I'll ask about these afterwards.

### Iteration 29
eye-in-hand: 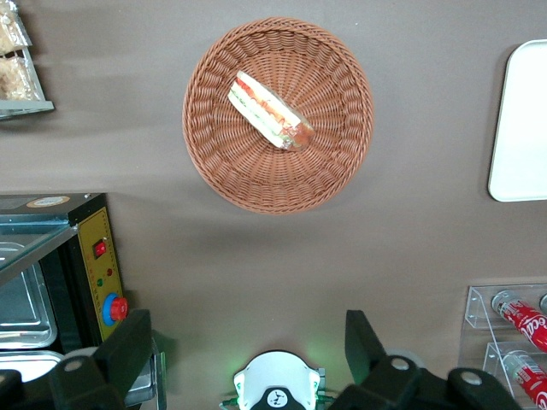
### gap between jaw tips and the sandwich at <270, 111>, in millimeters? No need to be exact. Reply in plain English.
Measured at the fingertips, my distance to the sandwich at <270, 111> is 348 mm.

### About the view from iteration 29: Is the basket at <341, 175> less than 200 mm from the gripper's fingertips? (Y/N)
N


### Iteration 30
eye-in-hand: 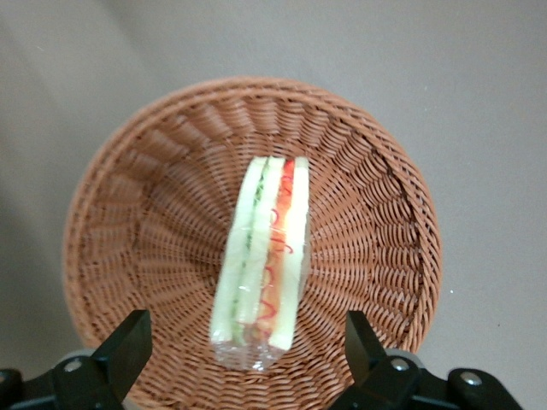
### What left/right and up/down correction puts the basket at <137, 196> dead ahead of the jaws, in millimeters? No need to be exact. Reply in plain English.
The gripper is lined up with the basket at <137, 196> once it moves 106 mm to the left and 42 mm up.

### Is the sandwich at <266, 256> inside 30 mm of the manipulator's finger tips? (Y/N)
N


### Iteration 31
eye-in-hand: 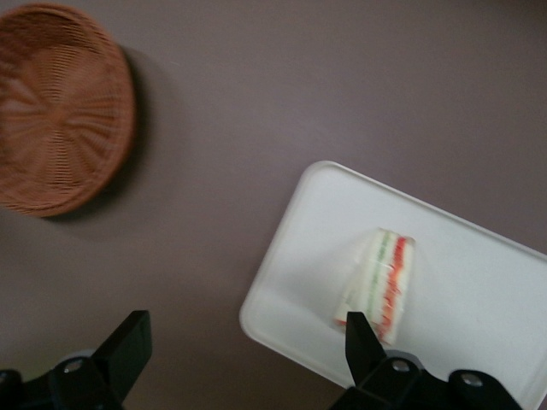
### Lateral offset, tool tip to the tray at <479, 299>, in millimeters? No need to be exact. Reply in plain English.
Taken left-right from the claw, the tray at <479, 299> is located 267 mm to the right.

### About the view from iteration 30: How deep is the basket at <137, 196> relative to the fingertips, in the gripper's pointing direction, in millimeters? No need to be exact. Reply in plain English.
The forward distance from the fingertips along the tool axis to the basket at <137, 196> is 129 mm.

